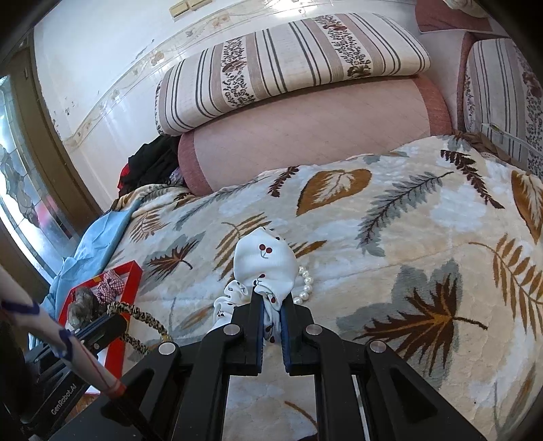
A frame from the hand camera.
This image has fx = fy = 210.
<question>What's the range from the camera to the point at (285, 211)? Measure in cm.</question>
<answer>33.8</answer>
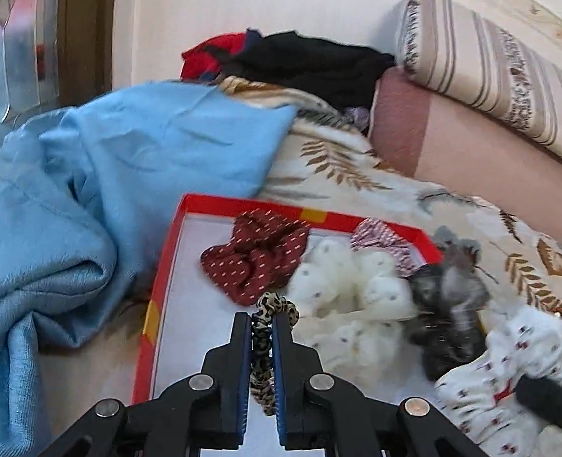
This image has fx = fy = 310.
<question>What's the range from the camera to the grey furry scrunchie at (446, 303)? Measure in cm.</question>
<answer>19.0</answer>
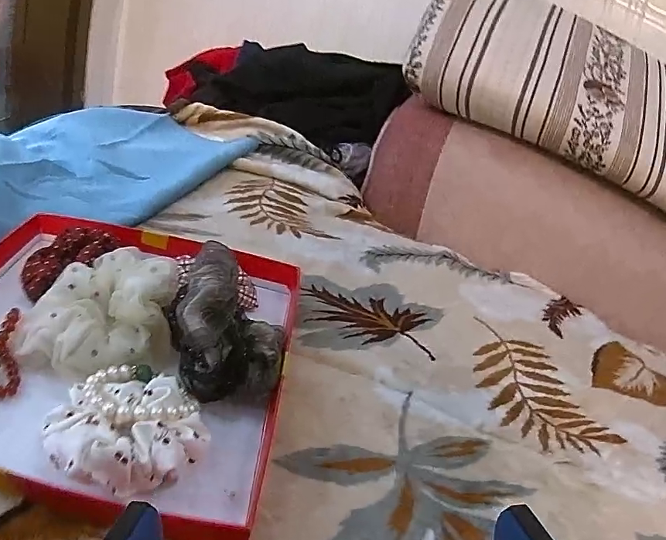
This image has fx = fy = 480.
<question>What's the range from the camera to the leaf-print blanket at (492, 463)? Measure in cm.</question>
<answer>30.5</answer>
